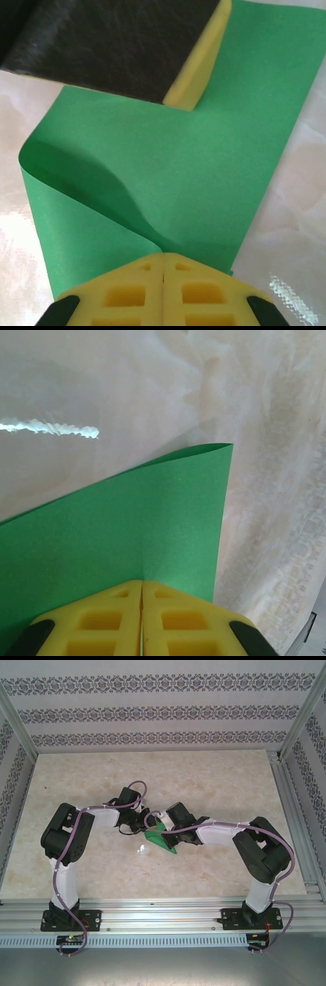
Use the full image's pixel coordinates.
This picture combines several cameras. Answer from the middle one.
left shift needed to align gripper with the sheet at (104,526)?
yep
